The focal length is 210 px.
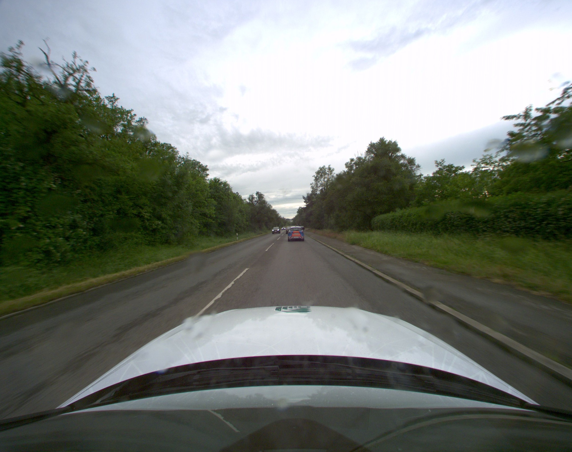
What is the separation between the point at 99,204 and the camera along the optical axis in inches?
468

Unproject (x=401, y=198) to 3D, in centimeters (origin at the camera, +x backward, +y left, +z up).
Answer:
(-2127, -1111, 256)

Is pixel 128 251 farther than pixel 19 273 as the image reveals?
Yes

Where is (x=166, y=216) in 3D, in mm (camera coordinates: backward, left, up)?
(-16530, 9506, 606)

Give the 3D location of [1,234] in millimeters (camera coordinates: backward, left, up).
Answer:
(-7230, 9751, -326)

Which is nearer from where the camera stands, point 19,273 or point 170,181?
point 19,273

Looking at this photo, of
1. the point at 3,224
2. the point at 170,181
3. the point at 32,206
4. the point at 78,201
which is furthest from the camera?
the point at 170,181

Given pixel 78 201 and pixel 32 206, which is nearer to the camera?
pixel 32 206

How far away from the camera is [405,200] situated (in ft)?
76.6

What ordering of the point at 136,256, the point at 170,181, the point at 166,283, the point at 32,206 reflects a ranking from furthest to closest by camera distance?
the point at 170,181 > the point at 136,256 > the point at 32,206 > the point at 166,283

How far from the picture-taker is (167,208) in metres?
17.0

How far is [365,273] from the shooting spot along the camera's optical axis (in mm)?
6706

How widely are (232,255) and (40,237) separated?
771 centimetres

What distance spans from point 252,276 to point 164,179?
43.7 ft

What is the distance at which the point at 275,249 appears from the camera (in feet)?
47.3

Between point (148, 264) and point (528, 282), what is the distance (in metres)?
13.6

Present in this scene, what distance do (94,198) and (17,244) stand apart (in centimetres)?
411

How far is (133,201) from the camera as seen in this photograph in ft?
46.9

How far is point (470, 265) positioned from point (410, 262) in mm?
1786

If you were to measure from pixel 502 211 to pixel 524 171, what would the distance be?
4.07 m

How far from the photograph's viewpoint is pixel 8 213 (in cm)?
720

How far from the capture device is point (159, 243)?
54.4 ft

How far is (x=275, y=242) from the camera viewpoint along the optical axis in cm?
2029
